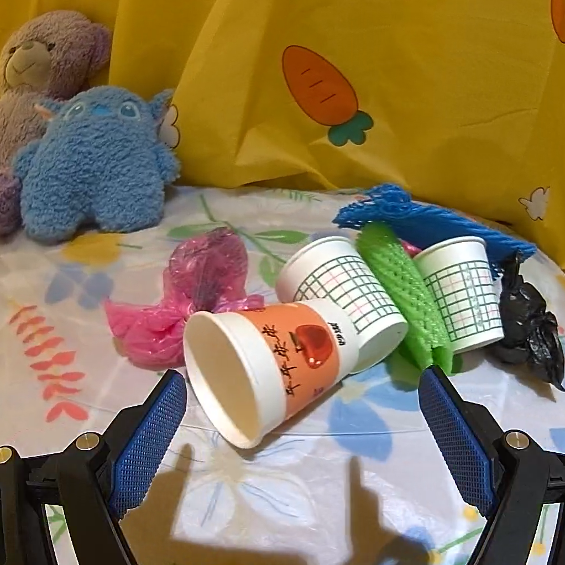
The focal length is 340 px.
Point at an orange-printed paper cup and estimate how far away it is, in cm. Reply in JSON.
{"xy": [256, 366], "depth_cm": 13.7}
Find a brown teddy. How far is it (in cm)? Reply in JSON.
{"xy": [80, 42], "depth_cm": 29.3}
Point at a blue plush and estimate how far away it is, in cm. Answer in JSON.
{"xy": [99, 167], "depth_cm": 27.9}
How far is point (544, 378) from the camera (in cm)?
21.6
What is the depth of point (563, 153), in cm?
38.6
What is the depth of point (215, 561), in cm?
11.1
